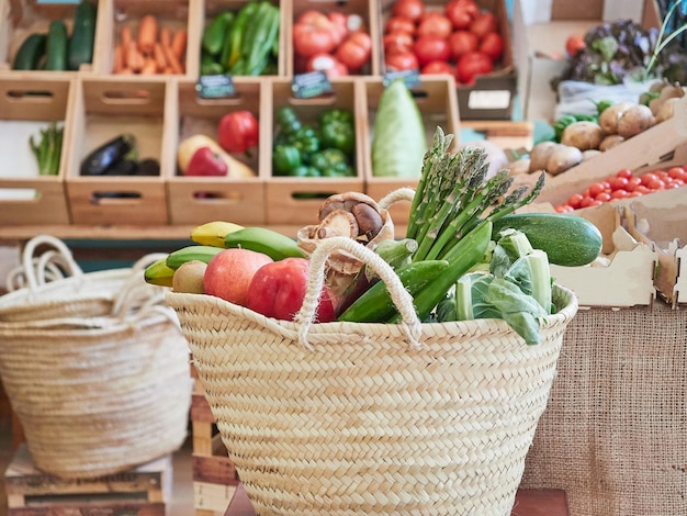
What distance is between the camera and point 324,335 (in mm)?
905

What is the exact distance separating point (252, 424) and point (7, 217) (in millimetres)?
2161

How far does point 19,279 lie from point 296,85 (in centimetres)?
119

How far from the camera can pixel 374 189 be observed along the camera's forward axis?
2768 millimetres

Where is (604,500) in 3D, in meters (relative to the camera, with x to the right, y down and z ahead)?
(0.45, 0.42, 1.40)

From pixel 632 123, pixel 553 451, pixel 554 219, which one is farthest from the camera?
pixel 632 123

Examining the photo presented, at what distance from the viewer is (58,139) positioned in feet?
9.83

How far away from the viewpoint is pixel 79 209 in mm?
2828

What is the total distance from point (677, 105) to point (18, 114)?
2.36m

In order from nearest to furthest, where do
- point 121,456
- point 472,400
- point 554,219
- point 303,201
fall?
point 472,400, point 554,219, point 121,456, point 303,201

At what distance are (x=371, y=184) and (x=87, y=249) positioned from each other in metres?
1.09

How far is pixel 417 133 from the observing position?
9.63 feet

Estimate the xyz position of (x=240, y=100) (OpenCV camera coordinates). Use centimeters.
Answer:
(-40, -61, 314)

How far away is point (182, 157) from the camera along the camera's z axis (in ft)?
9.69

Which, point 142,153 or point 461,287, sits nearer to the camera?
point 461,287

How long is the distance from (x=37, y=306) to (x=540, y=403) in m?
1.60

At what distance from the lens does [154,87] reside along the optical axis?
3.01 metres

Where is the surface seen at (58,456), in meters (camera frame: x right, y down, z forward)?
(-0.83, 0.58, 2.36)

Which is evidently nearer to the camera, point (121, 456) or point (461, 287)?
point (461, 287)

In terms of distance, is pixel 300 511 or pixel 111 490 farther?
pixel 111 490

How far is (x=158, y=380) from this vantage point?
7.80 ft

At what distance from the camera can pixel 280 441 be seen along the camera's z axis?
98cm

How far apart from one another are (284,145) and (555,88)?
1083 millimetres
